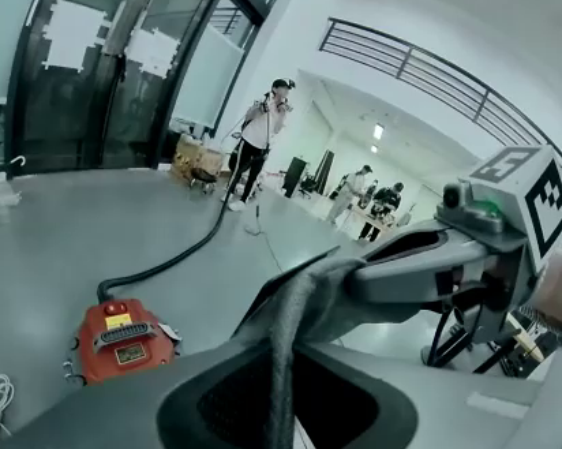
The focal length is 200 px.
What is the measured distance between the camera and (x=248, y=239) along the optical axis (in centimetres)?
200.3

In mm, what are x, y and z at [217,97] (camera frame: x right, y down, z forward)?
(-996, -2030, 2943)

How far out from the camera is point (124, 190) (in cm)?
173.5

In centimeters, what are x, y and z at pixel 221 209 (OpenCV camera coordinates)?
(-67.4, -17.6, 228.9)

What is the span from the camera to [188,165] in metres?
2.576

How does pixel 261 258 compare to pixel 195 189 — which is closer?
pixel 261 258

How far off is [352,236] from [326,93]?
430.5cm

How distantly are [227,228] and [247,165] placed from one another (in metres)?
0.852

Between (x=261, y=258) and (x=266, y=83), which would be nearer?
(x=261, y=258)

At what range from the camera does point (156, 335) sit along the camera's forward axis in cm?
39.5

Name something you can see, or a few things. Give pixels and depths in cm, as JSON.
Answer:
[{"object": "red vacuum cleaner", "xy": [119, 339], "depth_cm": 32.7}]

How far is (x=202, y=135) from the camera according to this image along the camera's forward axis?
309.4cm

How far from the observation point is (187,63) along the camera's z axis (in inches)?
81.56

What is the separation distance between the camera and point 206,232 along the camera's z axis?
5.776 feet

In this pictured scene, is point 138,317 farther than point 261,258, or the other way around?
point 261,258

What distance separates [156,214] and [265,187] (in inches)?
123.11

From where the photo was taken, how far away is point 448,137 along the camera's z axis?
3.152 m

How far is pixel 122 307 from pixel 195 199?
202.3 cm
